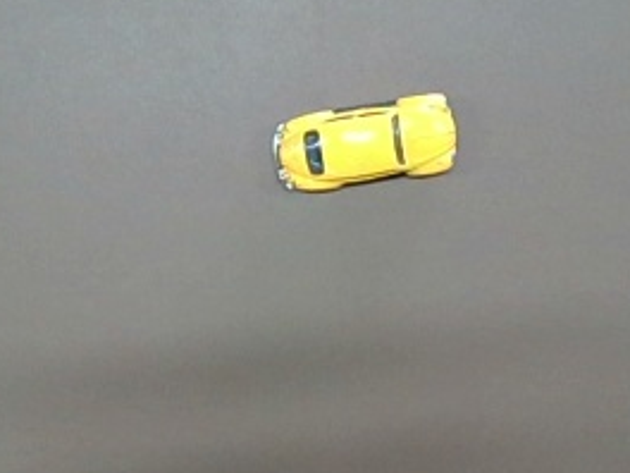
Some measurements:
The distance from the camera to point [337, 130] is 561 millimeters.
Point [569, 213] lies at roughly 590 millimeters from the camera.
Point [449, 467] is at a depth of 604 millimeters.
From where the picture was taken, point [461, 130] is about 582 millimeters away.
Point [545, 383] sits 601 millimeters from the camera.
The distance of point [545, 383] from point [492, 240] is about 101 millimeters.
